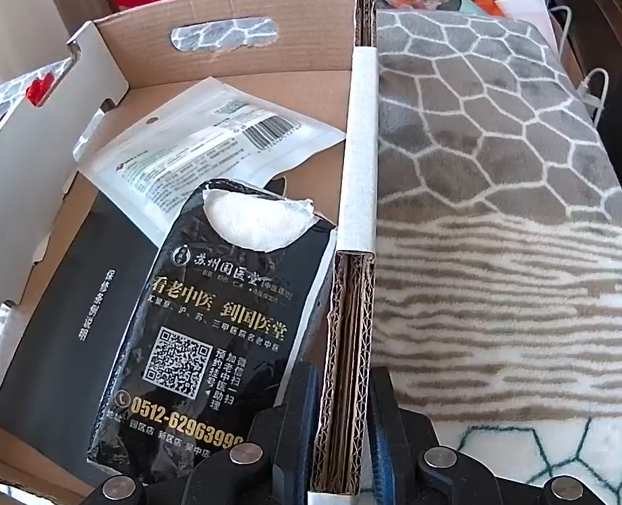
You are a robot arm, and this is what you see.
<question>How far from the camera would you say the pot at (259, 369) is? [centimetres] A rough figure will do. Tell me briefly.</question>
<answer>I don't see any pot in this image.</answer>
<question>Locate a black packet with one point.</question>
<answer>(209, 332)</answer>
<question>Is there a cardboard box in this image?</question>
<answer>yes</answer>
